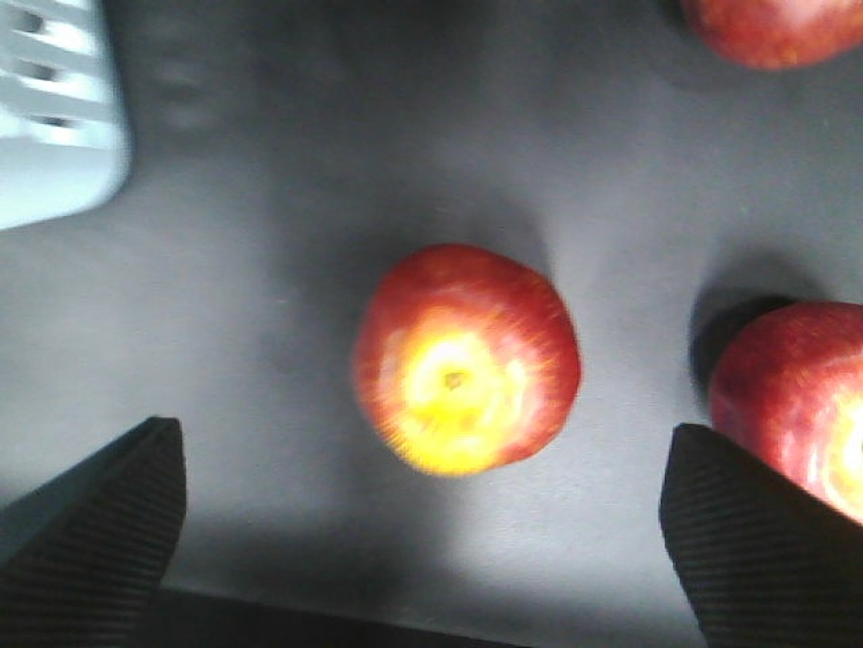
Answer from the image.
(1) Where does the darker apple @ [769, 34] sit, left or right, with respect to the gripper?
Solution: right
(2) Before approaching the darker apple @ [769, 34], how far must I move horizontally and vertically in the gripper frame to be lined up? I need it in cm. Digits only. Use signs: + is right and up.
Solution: 10.3, 7.4
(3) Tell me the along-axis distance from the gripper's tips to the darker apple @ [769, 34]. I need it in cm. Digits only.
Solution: 11.6
